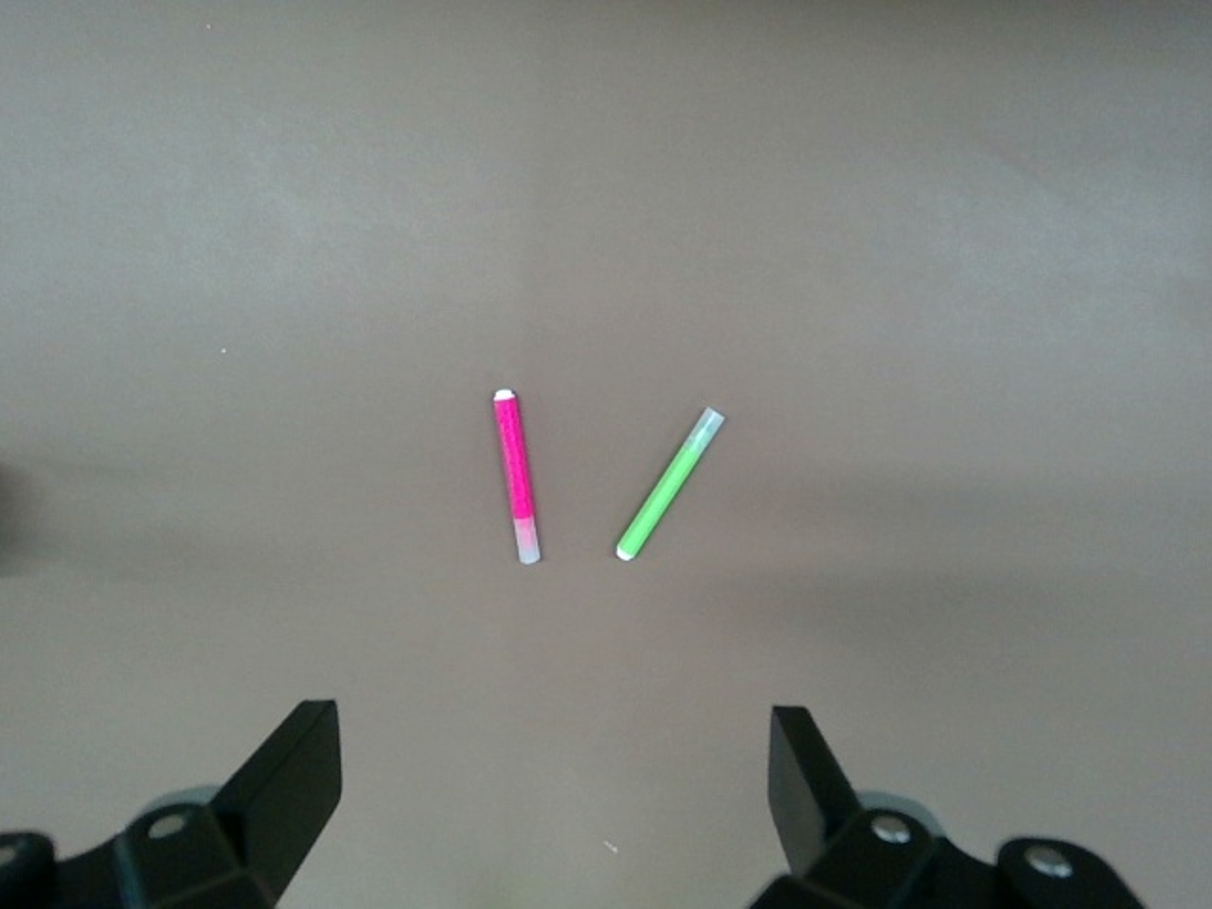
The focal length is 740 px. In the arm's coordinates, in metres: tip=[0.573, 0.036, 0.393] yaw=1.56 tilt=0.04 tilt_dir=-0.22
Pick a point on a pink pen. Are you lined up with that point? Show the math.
Pink pen: pixel (502, 402)
Spot straight below the gripper: (595, 453)
Gap right in the picture ≈ -0.067 m
Gap up in the picture ≈ 0.041 m
Picture right, in the arm's axes = (cos(yaw), sin(yaw)) = (cos(1.56), sin(1.56)) = (0.011, 1.000)
Picture up, in the arm's axes = (-sin(yaw), cos(yaw)) = (-1.000, 0.011)
Move = gap right * picture right + gap up * picture up = -0.067 * (0.011, 1.000) + 0.041 * (-1.000, 0.011) = (-0.042, -0.067) m
Target = tip + move = (0.573, 0.036) + (-0.042, -0.067) = (0.531, -0.031) m
Distance to move = sqrt((-0.042)^2 + (-0.067)^2) = 0.079 m
Lined up (within 0.02 m)? 0.079 >= 0.02, so no
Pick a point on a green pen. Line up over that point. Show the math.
Green pen: pixel (705, 430)
Spot straight below the gripper: (595, 453)
Gap right in the picture ≈ 0.082 m
Gap up in the picture ≈ 0.017 m
Picture right, in the arm's axes = (cos(yaw), sin(yaw)) = (cos(1.56), sin(1.56)) = (0.011, 1.000)
Picture up, in the arm's axes = (-sin(yaw), cos(yaw)) = (-1.000, 0.011)
Move = gap right * picture right + gap up * picture up = 0.082 * (0.011, 1.000) + 0.017 * (-1.000, 0.011) = (-0.016, 0.082) m
Target = tip + move = (0.573, 0.036) + (-0.016, 0.082) = (0.557, 0.118) m
Distance to move = sqrt((-0.016)^2 + 0.082^2) = 0.084 m
Lined up already (within 0.02 m)? 0.084 >= 0.02, so no
